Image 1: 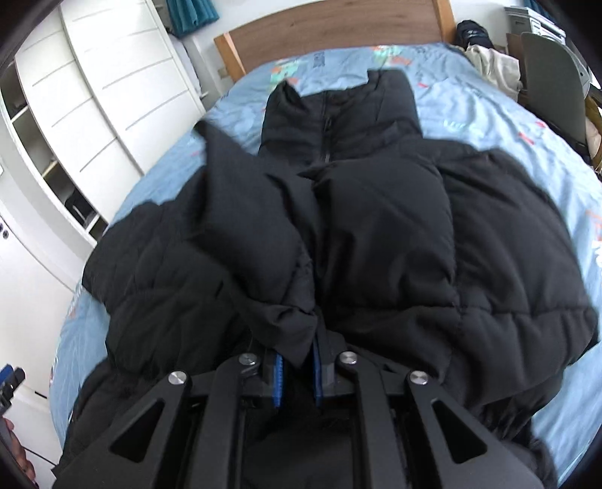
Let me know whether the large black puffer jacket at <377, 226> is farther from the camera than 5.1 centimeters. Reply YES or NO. YES.
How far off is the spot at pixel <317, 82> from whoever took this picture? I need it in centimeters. Roughly 77.4 centimeters.
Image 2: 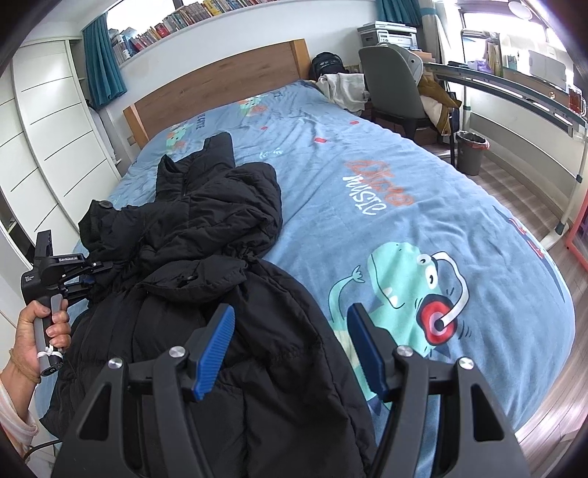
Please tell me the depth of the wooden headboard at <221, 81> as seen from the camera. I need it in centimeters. Roughly 129.7 centimeters.
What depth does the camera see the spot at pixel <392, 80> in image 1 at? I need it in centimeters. Roughly 24.6 centimeters.
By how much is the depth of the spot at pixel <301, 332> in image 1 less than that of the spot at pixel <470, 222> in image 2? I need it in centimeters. 20.6 centimeters.
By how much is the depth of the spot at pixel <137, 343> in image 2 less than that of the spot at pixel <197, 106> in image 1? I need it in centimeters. 105.1 centimeters.
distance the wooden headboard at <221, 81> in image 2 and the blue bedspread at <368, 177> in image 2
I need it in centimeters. Roughly 155.2 centimeters.
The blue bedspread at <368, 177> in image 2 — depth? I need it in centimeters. Roughly 44.6 centimeters.
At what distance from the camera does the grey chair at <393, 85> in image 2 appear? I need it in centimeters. Roughly 88.6 centimeters.
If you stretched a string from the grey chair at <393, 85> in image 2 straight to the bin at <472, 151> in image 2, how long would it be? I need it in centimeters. Roughly 68.0 centimeters.
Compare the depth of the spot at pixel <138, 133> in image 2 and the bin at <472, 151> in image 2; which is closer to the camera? The bin at <472, 151> in image 2.
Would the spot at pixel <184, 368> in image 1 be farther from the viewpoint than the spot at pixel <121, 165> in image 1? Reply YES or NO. NO.
